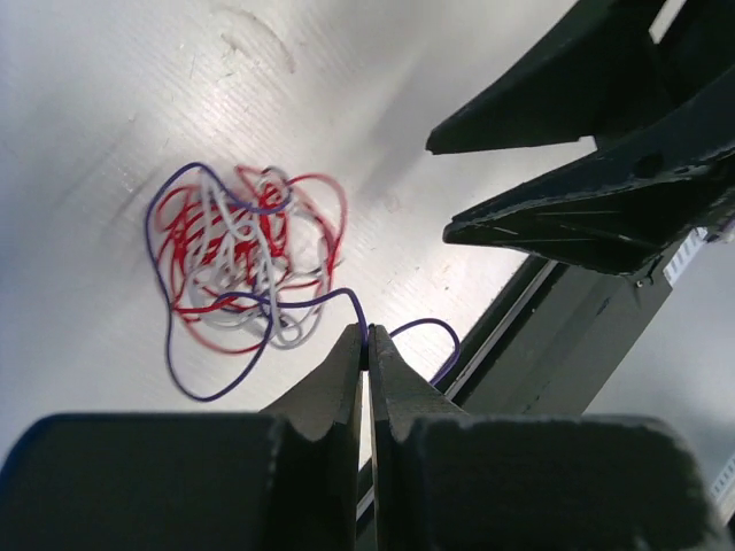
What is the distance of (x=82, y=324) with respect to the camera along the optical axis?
215 mm

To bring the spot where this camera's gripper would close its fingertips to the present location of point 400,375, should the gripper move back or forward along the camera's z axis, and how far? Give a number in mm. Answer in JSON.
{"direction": "back", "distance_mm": 51}

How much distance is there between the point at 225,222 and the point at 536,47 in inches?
6.44

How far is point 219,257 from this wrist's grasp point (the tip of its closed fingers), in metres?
0.12

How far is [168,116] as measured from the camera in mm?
208

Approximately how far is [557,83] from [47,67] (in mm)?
209

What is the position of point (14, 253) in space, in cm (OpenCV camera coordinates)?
(-15.6, -1.3, 19.6)

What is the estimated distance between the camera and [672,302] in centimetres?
43.0

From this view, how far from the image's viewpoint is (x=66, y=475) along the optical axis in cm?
3.1

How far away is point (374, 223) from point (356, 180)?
0.03 metres

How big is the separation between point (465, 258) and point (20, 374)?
0.843ft

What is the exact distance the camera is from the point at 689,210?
0.489ft

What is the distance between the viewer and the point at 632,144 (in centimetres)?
14.1

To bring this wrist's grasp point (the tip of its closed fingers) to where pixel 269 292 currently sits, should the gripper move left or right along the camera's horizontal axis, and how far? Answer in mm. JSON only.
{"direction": "left", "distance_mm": 55}

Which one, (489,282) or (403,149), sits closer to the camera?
(403,149)

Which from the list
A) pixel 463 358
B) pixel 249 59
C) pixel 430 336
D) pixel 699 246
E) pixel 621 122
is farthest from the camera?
pixel 699 246

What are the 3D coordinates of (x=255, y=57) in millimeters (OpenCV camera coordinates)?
(-56, -110, 218)

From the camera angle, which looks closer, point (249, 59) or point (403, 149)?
point (249, 59)

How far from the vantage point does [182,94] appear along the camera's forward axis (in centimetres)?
20.8

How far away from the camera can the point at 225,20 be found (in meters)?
0.21

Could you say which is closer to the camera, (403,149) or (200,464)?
(200,464)

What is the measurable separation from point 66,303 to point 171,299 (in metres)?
0.05

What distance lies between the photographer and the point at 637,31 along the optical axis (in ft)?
0.53

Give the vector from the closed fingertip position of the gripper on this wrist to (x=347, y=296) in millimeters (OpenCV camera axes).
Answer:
(-12, -8, 126)

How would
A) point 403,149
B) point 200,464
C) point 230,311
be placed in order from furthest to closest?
point 403,149, point 230,311, point 200,464

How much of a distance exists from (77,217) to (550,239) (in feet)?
0.69

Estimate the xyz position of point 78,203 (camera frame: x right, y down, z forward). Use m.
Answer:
(-0.132, -0.036, 0.201)
